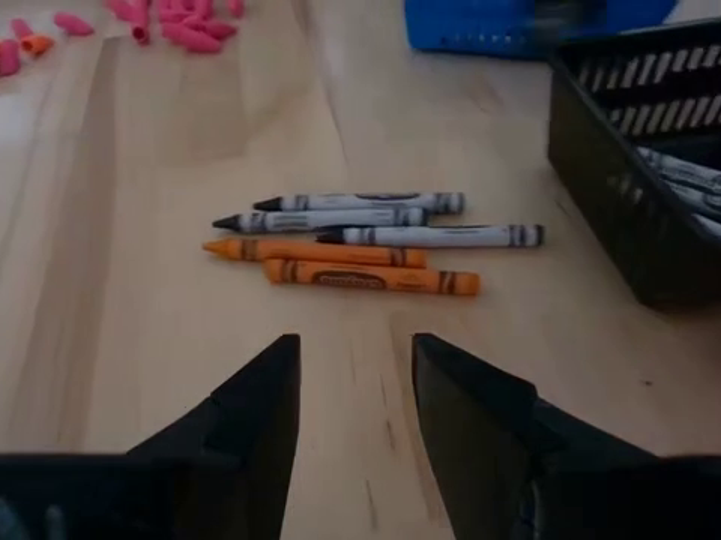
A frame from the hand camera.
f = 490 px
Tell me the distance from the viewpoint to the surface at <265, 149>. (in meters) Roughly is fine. 0.25
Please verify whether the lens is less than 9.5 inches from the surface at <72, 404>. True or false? True
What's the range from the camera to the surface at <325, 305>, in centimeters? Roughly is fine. 19
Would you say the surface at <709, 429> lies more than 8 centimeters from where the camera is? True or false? True
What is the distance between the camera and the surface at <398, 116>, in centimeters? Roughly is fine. 26
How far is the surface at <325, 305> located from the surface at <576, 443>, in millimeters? 133
